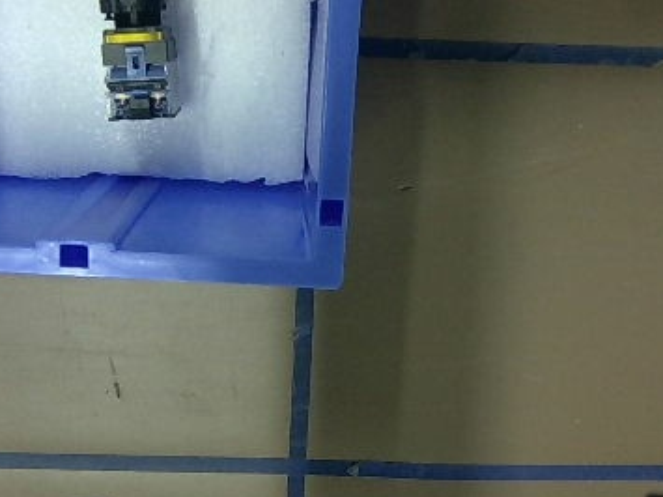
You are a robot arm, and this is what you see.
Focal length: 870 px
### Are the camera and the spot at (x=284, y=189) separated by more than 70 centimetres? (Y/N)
N

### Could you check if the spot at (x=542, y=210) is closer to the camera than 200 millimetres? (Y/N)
N

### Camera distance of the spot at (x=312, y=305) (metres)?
Maybe 0.477 metres.

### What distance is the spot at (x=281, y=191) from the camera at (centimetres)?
Looks like 42.9 centimetres.

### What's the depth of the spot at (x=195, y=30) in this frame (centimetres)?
Somewhere near 40.7 centimetres.

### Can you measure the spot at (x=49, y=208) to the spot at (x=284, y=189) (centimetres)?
About 11.7 centimetres, straight-line.

